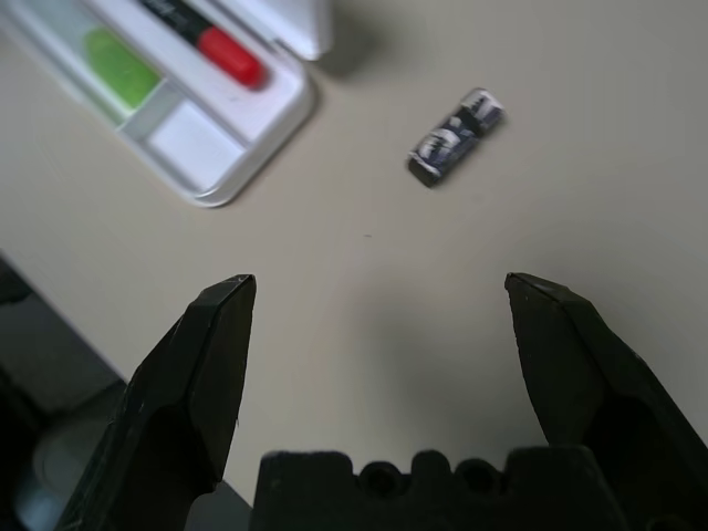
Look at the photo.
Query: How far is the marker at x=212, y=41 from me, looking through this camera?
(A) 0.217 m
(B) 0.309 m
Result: A
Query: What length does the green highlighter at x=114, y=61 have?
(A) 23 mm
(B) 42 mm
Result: B
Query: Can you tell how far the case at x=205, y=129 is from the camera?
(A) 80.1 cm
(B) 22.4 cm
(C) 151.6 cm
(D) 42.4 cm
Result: B
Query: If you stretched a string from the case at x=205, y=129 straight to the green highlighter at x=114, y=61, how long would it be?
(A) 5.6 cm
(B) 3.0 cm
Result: A
